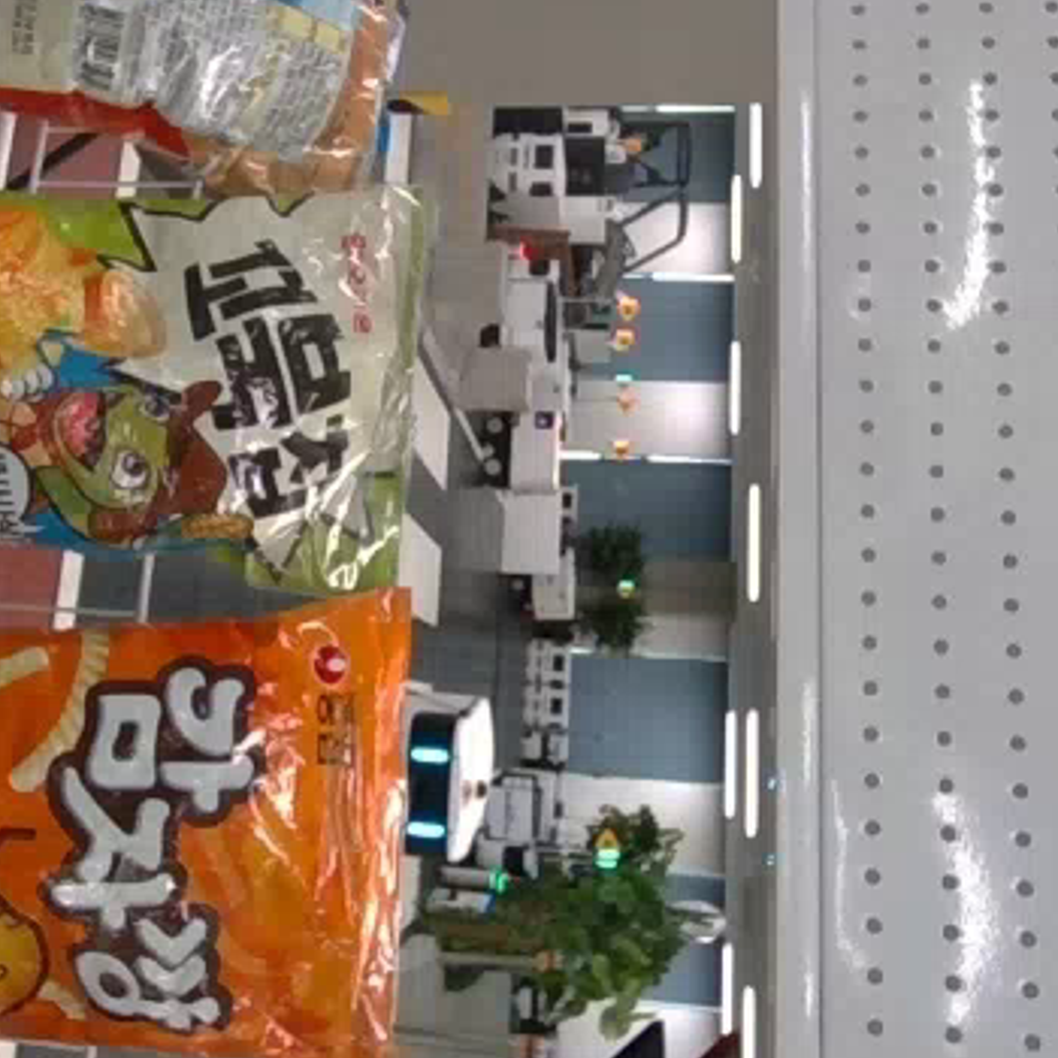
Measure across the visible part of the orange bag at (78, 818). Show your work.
Physical size ≈ 13.8 cm
Opposite edges: (78, 630), (78, 1041)
Size in the image = 1041 - 630 = 411 px
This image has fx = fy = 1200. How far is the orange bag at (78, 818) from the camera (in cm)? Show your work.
Depth = focal length * physical size / size in the image = 1200 * 13.8 / 411 = 40.3 cm
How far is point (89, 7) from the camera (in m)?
0.432
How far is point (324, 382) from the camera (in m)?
0.445
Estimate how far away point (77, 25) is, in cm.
43.2
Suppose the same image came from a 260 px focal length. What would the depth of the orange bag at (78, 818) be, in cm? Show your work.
Depth = focal length * physical size / size in the image = 260 * 13.8 / 411 = 8.7 cm
